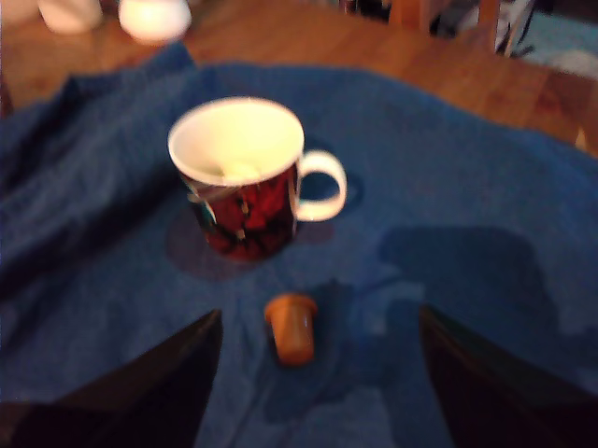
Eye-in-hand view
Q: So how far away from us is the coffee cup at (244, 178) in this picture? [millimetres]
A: ~230mm
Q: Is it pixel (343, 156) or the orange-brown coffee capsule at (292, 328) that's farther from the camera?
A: pixel (343, 156)
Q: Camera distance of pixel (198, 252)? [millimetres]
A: ~292mm
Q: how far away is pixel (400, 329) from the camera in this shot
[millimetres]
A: ~250mm
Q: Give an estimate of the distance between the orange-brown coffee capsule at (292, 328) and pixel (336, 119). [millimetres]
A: ~206mm
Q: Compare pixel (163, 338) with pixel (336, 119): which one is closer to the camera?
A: pixel (163, 338)
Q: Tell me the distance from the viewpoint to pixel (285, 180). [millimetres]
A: ~243mm
